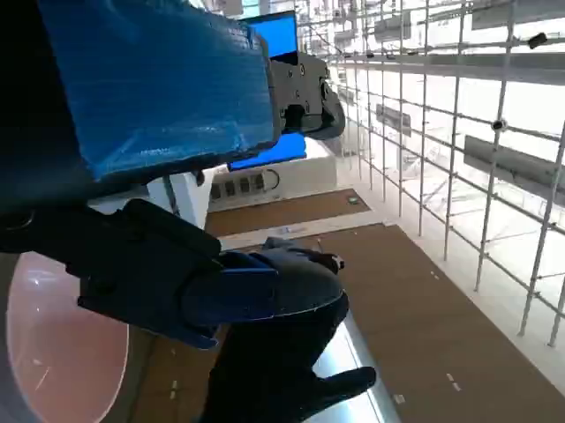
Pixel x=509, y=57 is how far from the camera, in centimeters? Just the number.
238.4
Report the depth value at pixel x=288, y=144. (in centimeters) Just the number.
144.9
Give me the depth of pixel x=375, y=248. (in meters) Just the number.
3.461
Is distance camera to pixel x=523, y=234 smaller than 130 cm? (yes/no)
no
